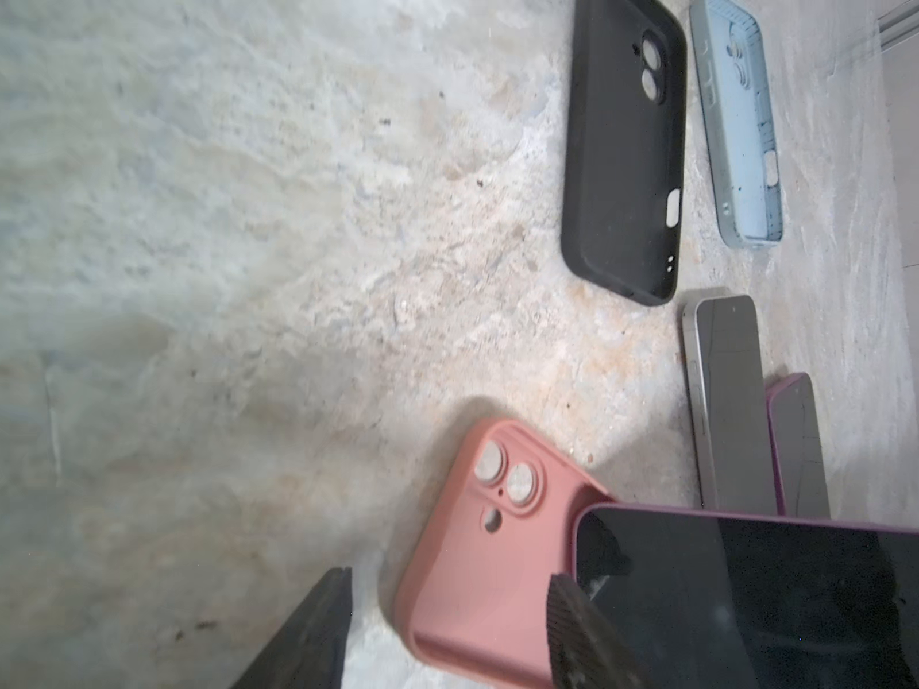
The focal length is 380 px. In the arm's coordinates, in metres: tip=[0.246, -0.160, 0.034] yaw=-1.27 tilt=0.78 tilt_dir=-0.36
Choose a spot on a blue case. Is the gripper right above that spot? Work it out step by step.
Blue case: at (738, 131)
Going straight down, the gripper lands at: (396, 554)
Gap right in the image: about 0.243 m
Gap up in the image: about 0.218 m
Image right, in the arm's axes = (cos(yaw), sin(yaw)) = (cos(-1.27), sin(-1.27)) = (0.296, -0.955)
Image up, in the arm's axes = (-sin(yaw), cos(yaw)) = (0.955, 0.296)
Move = gap right * image right + gap up * image up = 0.243 * (0.296, -0.955) + 0.218 * (0.955, 0.296) = (0.280, -0.168) m
New position = tip + move = (0.246, -0.160) + (0.280, -0.168) = (0.526, -0.328) m
Length of the move = sqrt(0.280^2 + (-0.168)^2) = 0.327 m
Lined up (within 0.02 m)? 0.327 >= 0.02, so no
